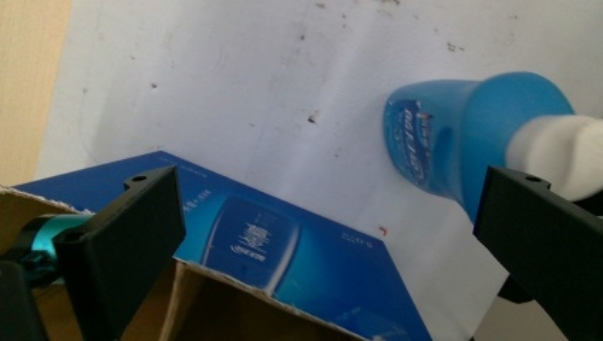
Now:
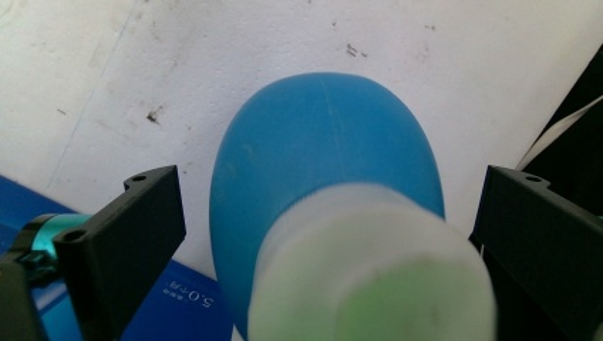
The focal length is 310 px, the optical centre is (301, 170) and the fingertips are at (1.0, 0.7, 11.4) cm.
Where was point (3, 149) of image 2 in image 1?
[218, 156]
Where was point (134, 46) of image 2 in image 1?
[296, 72]
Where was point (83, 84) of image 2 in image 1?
[264, 104]
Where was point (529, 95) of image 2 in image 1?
out of view
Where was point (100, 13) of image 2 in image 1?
[272, 54]
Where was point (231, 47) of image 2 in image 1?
[362, 61]
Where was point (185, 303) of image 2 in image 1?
[358, 244]
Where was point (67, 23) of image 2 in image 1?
[252, 65]
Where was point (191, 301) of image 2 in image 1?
[360, 244]
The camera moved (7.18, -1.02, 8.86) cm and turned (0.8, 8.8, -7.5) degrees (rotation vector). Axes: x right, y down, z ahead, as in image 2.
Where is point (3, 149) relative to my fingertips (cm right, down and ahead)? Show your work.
In image 1: (218, 156)
Lens distortion: small
Corrected for the turn = (218, 156) rotated by (-0.8, -8.8, 7.5) degrees = (167, 145)
Parallax in x = 167 - 3 = 164 px
Pixels from centre = 167 - 301 = -134 px
Depth = (focal length * move right - pixels from centre * move ahead) / parallax = (310 * 7.18 - (-134) * 8.86) / 164 = (2225.8 - (-1187.24)) / 164 = 3413.04 / 164 = 20.8 cm
Right of the camera: about -20.2 cm
Down from the camera: about -1.4 cm
From the fingertips = (right, down, depth) - fingertips = (-20.2, -1.4, 20.8) - (1.0, 0.7, 11.4) = (-21.2, -2.1, 9.4) cm
Between the fingers? no
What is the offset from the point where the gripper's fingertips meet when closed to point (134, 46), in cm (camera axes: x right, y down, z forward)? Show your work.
In image 1: (296, 72)
Lens distortion: small
Corrected for the turn = (296, 72) rotated by (-0.8, -8.8, 7.5) degrees = (261, 73)
Parallax in x = 261 - 134 = 127 px
Pixels from centre = 261 - 301 = -40 px
Depth = (focal length * move right - pixels from centre * move ahead) / parallax = (310 * 7.18 - (-40) * 8.86) / 127 = (2225.8 - (-354.4)) / 127 = 2580.2 / 127 = 20.3 cm
Right of the camera: about -11.1 cm
Down from the camera: about -8.3 cm
From the fingertips = (right, down, depth) - fingertips = (-11.1, -8.3, 20.3) - (1.0, 0.7, 11.4) = (-12.1, -9.0, 8.9) cm
Between the fingers? no
